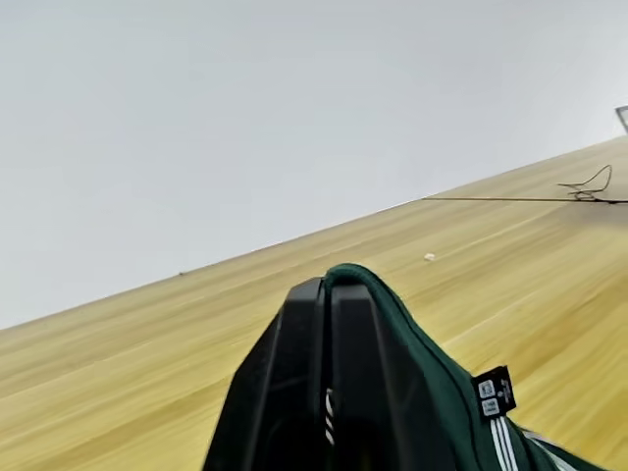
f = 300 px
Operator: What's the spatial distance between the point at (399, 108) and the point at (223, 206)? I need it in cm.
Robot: My estimate is 56.6 cm.
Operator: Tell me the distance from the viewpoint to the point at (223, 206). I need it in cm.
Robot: Approximately 76.1 cm.
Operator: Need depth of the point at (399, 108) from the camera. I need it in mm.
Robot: 847 mm or so.
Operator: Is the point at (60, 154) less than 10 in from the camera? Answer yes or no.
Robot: no
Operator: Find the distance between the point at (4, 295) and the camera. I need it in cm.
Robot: Estimated at 61.9 cm.
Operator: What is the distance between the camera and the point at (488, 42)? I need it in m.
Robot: 0.868 m from the camera.
